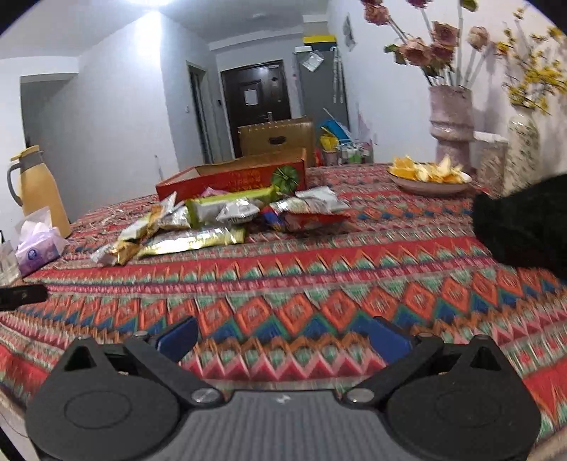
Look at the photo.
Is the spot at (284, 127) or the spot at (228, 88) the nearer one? spot at (284, 127)
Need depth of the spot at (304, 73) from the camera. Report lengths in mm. 2520
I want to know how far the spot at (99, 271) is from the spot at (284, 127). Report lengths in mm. 1183
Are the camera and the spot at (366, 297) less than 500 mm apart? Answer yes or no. yes
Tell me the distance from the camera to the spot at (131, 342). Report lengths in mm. 76
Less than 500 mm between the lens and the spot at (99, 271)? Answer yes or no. yes
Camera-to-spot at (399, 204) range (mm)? 399
